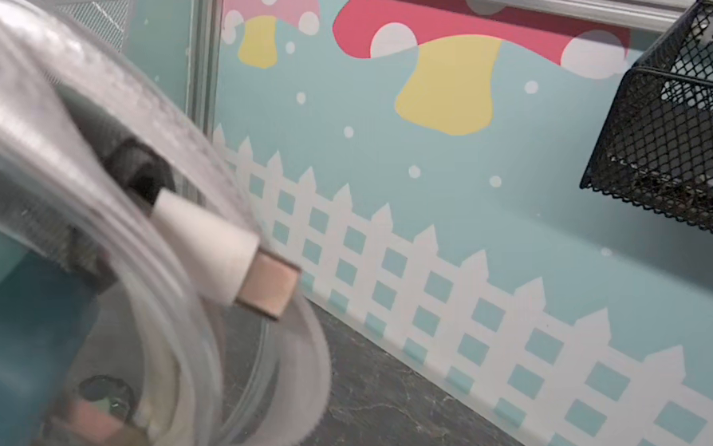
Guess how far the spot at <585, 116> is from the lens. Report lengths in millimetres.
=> 591
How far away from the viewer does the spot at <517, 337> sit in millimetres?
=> 689
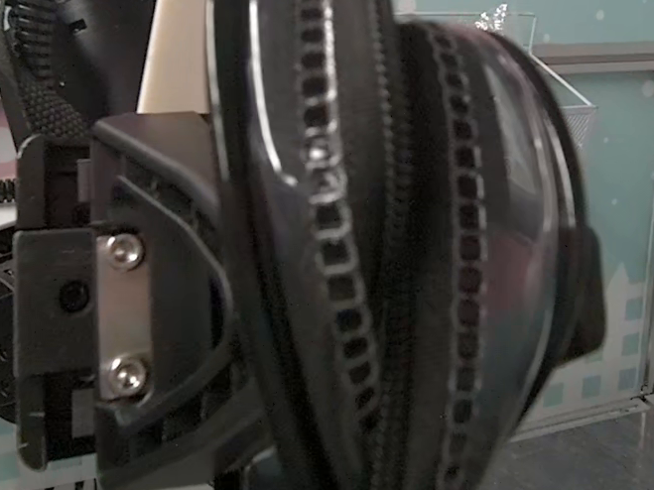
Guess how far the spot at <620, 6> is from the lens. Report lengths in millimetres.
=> 765
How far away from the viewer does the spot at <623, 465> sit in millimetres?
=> 767
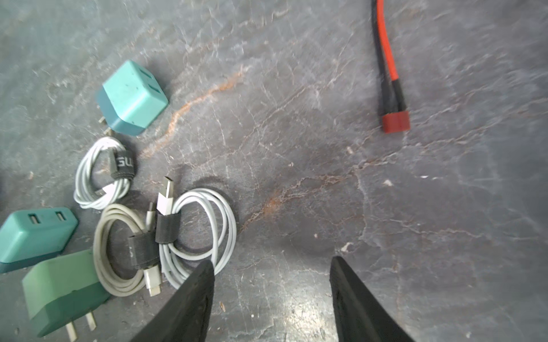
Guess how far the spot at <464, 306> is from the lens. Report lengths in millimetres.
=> 107
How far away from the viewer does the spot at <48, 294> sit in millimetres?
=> 143
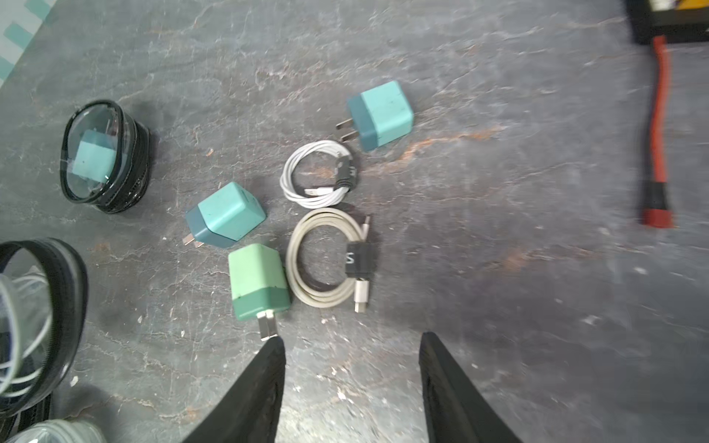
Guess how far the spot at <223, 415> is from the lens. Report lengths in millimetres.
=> 64
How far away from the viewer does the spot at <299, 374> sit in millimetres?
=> 188
